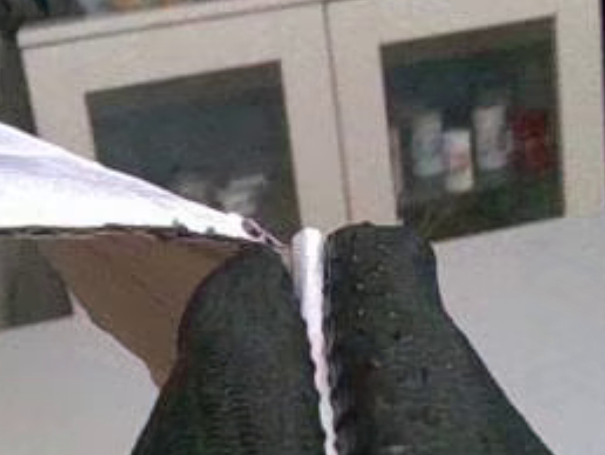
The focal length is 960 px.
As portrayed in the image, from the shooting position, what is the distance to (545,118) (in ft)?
4.104

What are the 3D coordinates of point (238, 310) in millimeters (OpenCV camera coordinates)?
(-6, 7, 81)

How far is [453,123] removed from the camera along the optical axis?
1.229 meters

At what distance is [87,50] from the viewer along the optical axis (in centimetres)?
106.2

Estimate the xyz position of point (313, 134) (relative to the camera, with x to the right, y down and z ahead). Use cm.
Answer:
(1.2, -11.2, 116.2)

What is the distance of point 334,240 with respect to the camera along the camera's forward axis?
96 mm

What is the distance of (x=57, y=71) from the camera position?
1.057 m

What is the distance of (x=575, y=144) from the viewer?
1.245 meters

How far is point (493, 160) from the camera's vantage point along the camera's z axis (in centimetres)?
126.1

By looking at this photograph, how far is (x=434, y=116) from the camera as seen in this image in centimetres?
122.0

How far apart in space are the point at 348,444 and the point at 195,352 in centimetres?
1.5

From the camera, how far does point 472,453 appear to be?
0.065 metres

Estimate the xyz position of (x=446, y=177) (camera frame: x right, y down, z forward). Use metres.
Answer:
(0.184, -0.065, 1.249)
